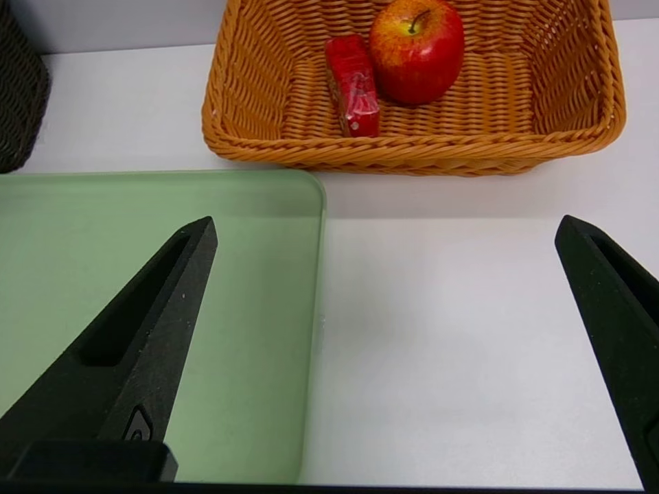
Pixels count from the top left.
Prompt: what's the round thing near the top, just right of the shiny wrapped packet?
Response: a red apple

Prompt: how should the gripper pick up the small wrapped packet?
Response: grip it gently by its sides so the wrapper and whatever's inside don't get crushed.

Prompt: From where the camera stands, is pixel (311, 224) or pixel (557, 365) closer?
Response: Pixel (557, 365).

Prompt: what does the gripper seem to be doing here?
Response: it looks like it's moving items into or out of the woven basket.

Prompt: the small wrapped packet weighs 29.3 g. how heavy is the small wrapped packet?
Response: 29.3 g

